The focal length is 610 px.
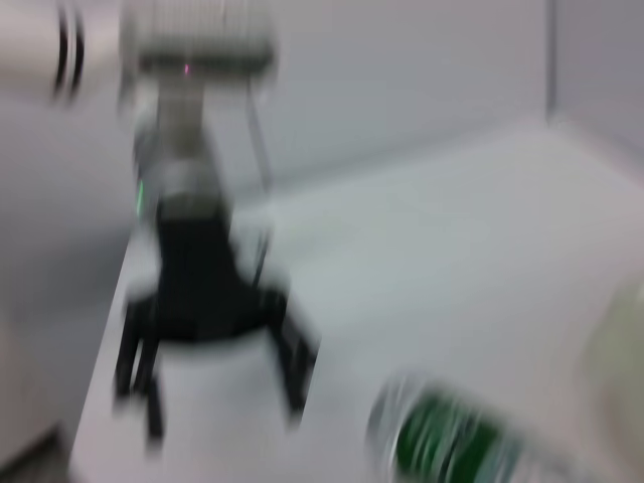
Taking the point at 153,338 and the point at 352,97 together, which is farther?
the point at 352,97

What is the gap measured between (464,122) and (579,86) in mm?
149

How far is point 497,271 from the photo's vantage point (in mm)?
574

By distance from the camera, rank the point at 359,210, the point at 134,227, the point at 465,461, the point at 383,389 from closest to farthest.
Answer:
1. the point at 465,461
2. the point at 383,389
3. the point at 359,210
4. the point at 134,227

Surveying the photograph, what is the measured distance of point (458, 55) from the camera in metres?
0.791

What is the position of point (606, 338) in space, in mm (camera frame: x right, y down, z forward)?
(179, 62, 398)

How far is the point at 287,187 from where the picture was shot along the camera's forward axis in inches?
33.38

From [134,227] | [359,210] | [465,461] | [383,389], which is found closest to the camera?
[465,461]

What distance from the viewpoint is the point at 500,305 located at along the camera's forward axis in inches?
20.90

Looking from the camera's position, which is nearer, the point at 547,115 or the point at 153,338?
the point at 153,338

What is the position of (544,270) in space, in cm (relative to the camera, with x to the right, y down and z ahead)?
(19.8, 2.5, 56.1)

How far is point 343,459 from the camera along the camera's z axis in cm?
42.2

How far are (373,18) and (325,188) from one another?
22.0cm

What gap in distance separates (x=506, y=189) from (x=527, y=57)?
0.210m

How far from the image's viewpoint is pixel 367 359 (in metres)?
0.505

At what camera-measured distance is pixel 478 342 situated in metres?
0.496

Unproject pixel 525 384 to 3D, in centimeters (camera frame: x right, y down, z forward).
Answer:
(14.3, 10.3, 44.7)

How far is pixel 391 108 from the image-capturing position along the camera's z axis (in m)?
0.818

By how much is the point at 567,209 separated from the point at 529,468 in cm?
38.5

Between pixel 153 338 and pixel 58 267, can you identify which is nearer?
pixel 153 338

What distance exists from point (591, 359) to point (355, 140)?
1.539 ft

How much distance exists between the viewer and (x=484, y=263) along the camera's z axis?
1.935 feet

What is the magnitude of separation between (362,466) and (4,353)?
0.960 metres
